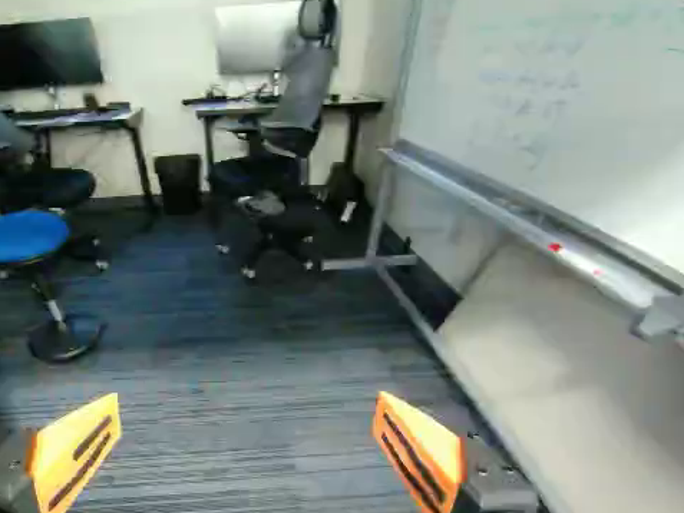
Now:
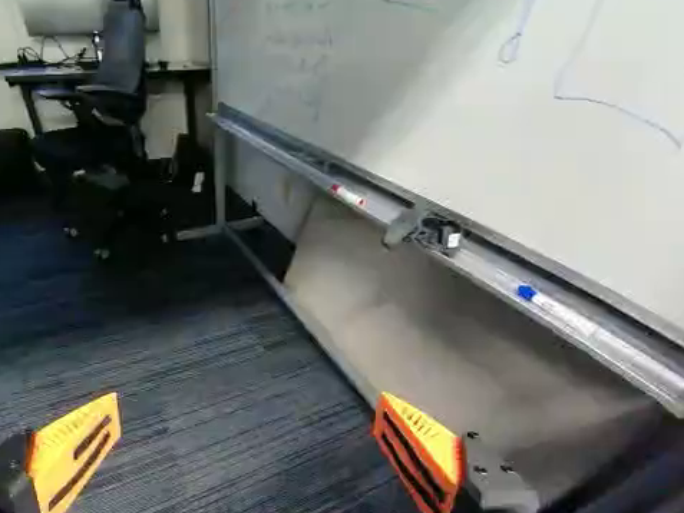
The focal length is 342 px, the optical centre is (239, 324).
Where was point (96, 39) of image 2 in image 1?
[276, 75]
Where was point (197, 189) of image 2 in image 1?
[345, 218]
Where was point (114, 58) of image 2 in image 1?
[295, 94]
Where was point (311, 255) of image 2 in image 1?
[483, 311]
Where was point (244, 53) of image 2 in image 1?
[443, 91]
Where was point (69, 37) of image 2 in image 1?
[252, 74]
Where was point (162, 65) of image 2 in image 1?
[334, 98]
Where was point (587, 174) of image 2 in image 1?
out of view
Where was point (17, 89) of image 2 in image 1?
[201, 121]
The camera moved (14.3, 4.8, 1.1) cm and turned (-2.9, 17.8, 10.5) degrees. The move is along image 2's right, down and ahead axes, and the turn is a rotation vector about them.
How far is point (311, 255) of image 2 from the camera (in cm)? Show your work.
In image 1: (483, 311)
Lens distortion: small
Without the rotation = (483, 311) rotated by (2.9, -17.8, -10.5) degrees = (343, 267)
Disparity in x = 343 − 311 = 32 px
Pixels from centre = 343 − 239 = 104 px
Depth = (focal length × move right − pixels from centre × move ahead) ÷ disparity = (342 × 14.3 − 104 × 1.1) ÷ 32 = (4890.6 − 114.4) ÷ 32 = 4776.2 ÷ 32 = 149.3 cm
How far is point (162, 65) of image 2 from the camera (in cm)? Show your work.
In image 1: (334, 98)
Lens distortion: small
Without the rotation = (334, 98) rotated by (2.9, -17.8, -10.5) degrees = (183, 73)
Disparity in x = 183 − 162 = 21 px
Pixels from centre = 183 − 239 = -56 px
Depth = (focal length × move right − pixels from centre × move ahead) ÷ disparity = (342 × 14.3 − (-56) × 1.1) ÷ 21 = (4890.6 − (-61.6)) ÷ 21 = 4952.2 ÷ 21 = 235.8 cm
